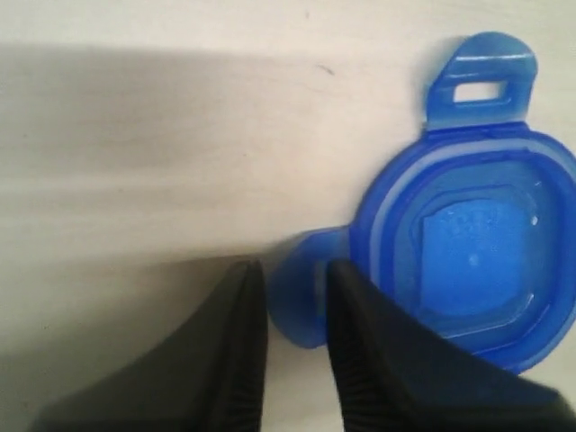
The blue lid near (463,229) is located 0.056 m from the end effector's fingertips.
